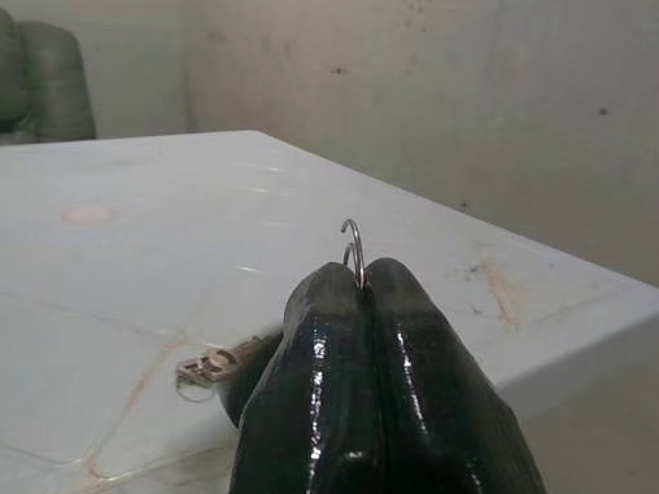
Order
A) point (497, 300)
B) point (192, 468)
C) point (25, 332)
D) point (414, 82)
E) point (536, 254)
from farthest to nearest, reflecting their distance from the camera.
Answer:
point (414, 82) → point (536, 254) → point (497, 300) → point (25, 332) → point (192, 468)

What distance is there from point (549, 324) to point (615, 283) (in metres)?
0.124

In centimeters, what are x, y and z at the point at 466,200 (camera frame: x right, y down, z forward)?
(21.8, -7.5, 85.5)

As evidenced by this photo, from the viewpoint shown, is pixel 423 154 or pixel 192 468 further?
pixel 423 154

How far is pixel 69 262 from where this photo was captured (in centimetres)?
41.0

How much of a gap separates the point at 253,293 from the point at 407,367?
0.314 meters

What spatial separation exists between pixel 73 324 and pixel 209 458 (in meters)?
0.151

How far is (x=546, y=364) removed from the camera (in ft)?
1.066

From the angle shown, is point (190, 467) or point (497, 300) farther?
point (497, 300)

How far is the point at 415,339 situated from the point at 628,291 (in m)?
0.437

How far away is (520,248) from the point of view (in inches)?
19.99

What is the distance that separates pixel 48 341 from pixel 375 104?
82.0 centimetres

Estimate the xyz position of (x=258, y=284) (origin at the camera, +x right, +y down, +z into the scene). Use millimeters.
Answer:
(-52, 28, 387)

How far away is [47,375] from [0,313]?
88 mm

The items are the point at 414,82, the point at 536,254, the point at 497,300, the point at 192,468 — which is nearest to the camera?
the point at 192,468

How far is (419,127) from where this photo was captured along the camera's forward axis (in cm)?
91.8

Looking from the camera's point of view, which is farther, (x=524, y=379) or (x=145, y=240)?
(x=145, y=240)

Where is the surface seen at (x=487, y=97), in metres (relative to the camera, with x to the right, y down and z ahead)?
(0.236, -0.224, 0.805)

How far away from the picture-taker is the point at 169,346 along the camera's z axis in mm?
302

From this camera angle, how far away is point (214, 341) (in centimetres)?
30.8

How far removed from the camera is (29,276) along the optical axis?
383 mm

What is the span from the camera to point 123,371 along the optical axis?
277 millimetres

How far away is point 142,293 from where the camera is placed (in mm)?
366
